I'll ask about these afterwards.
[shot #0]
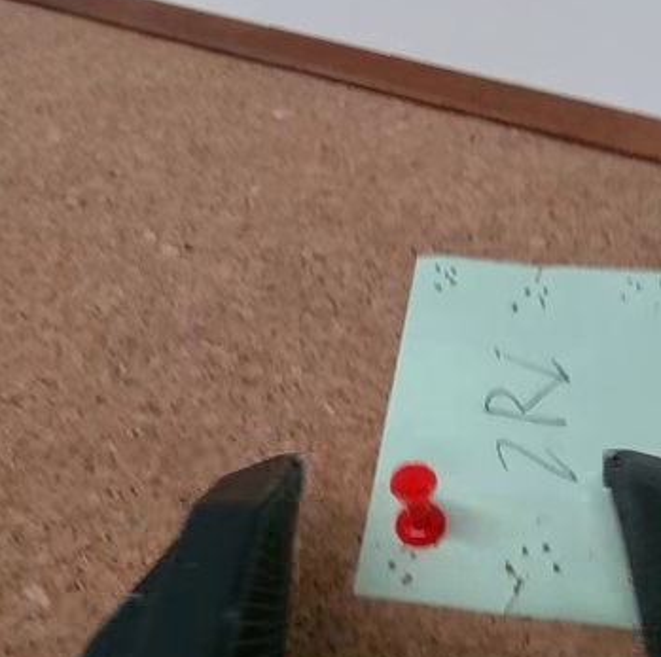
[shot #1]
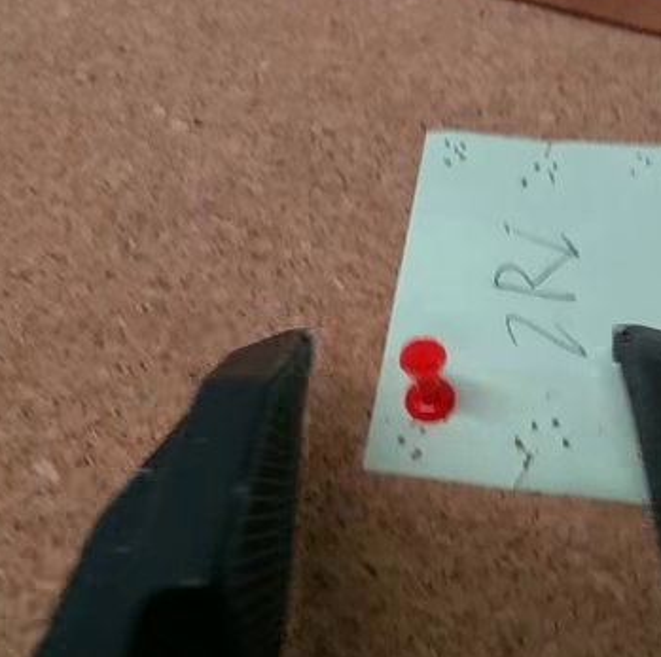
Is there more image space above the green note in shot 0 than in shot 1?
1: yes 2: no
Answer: 1
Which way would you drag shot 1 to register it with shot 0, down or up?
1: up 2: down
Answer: 2
